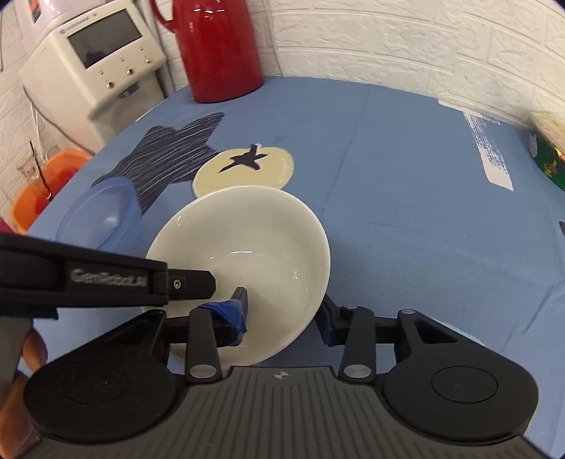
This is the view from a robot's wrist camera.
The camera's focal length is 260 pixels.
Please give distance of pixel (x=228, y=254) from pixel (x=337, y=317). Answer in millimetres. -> Around 86 mm
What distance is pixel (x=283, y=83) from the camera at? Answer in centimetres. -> Around 42.3 cm
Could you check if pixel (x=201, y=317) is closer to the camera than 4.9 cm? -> No
